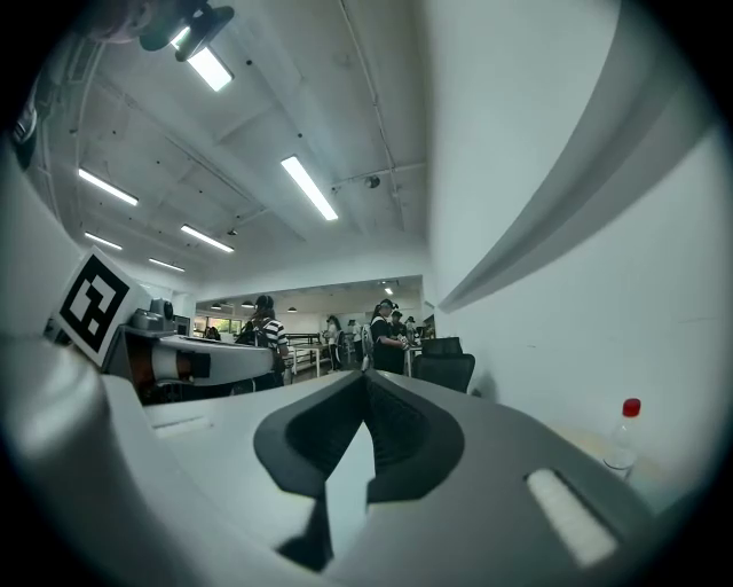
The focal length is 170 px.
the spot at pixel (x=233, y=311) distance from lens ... 198.8 in
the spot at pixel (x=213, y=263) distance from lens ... 189.1 in
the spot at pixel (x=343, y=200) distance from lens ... 102.9 in
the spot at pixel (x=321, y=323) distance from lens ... 179.0 in
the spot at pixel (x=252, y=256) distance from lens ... 168.6 in
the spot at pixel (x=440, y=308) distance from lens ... 108.8 in
